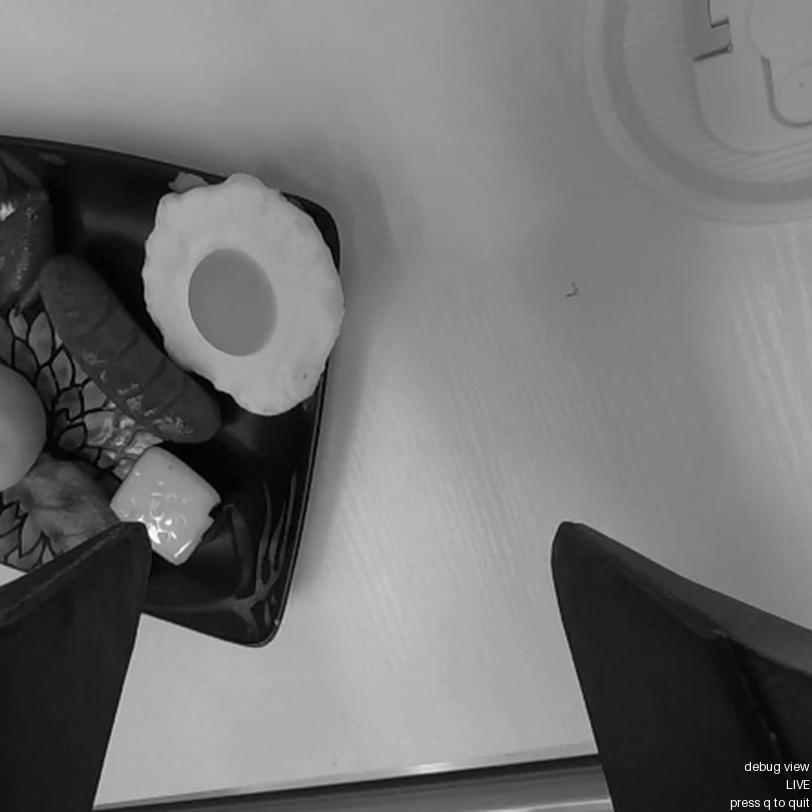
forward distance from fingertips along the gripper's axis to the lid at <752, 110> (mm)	132
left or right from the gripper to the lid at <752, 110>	right
